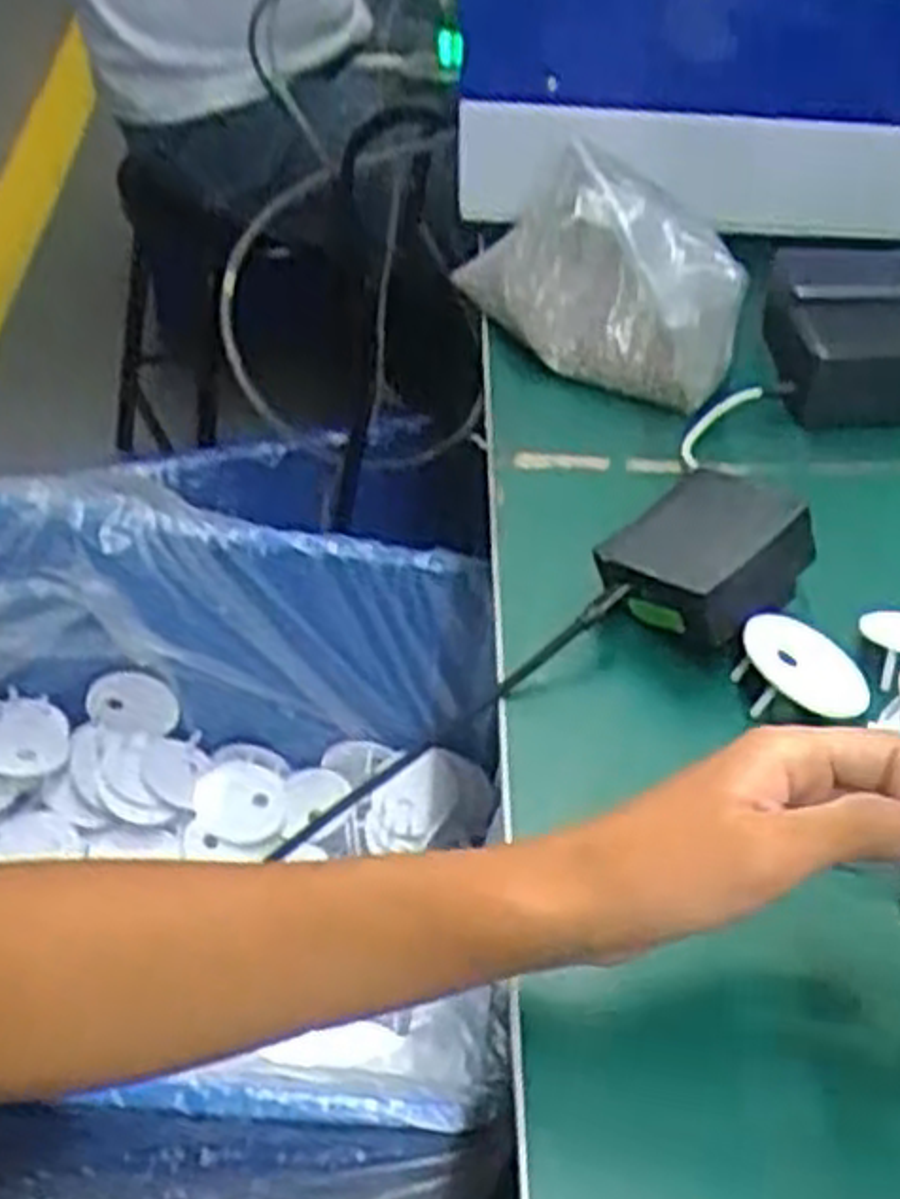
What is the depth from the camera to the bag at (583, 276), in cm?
70.4
